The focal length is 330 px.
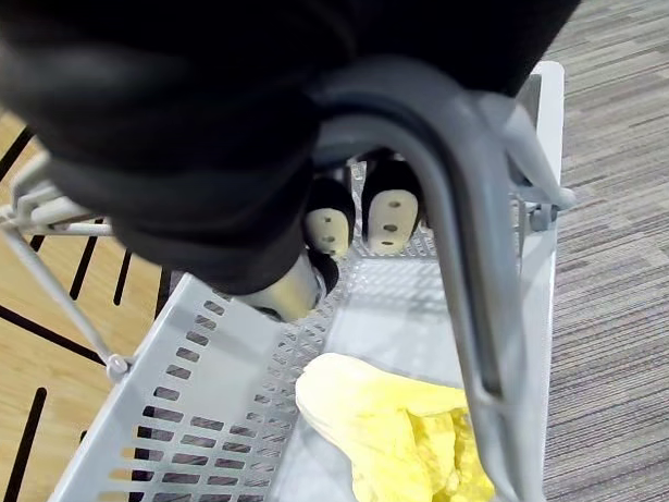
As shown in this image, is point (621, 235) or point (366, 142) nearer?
point (366, 142)

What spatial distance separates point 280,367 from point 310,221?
27.9 cm

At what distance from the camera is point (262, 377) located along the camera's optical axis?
311 mm

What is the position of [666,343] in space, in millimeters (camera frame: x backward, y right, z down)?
(-589, 596, 166)

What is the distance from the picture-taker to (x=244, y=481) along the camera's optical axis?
28.5 centimetres

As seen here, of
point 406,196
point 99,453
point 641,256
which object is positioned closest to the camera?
point 406,196

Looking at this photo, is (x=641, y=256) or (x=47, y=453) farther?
(x=641, y=256)

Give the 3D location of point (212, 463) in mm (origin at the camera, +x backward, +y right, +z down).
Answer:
(-262, -101, 175)

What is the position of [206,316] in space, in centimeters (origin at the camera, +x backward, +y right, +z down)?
(-25.6, -10.2, 5.2)

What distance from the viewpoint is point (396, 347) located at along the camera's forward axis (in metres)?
0.338

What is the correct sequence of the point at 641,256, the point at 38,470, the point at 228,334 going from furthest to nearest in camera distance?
the point at 641,256 → the point at 38,470 → the point at 228,334

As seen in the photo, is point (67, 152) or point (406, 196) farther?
point (406, 196)

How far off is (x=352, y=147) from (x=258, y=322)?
26.0cm

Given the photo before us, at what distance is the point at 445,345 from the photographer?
1.048 ft

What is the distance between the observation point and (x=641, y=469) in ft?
1.587

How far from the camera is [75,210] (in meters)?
0.111

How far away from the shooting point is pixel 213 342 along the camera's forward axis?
0.265 m

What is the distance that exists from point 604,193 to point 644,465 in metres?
0.601

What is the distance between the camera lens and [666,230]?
730 millimetres

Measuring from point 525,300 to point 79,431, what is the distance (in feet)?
2.157

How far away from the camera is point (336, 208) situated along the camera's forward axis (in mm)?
86

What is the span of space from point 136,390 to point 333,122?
23.4 cm

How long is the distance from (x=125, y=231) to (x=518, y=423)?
9.5cm
